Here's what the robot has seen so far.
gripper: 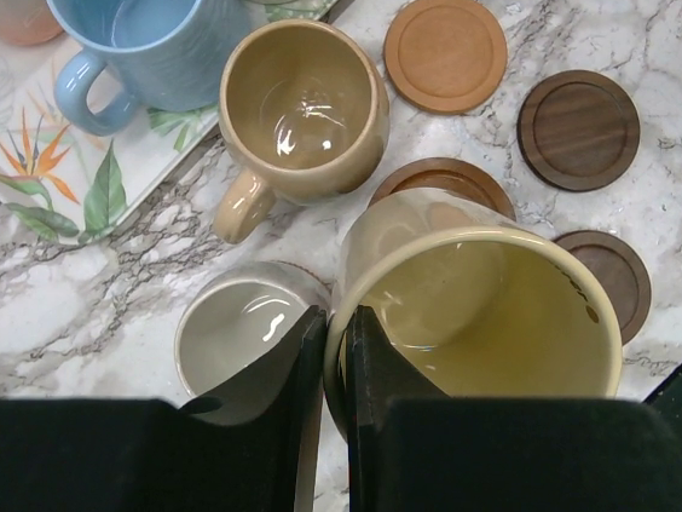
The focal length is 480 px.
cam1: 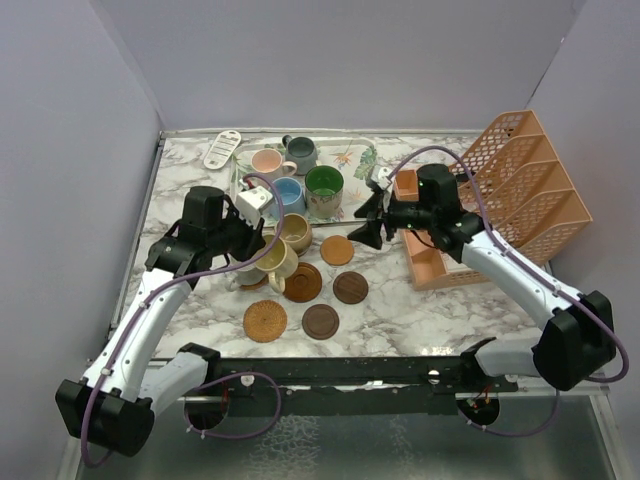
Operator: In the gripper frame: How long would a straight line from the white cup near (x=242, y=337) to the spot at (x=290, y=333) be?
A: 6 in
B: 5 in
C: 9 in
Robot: C
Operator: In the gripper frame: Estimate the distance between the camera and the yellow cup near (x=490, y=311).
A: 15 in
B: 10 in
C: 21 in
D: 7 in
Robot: D
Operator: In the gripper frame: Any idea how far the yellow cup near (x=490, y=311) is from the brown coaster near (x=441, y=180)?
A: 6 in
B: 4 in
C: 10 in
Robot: A
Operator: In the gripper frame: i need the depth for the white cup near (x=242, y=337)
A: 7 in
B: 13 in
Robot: B
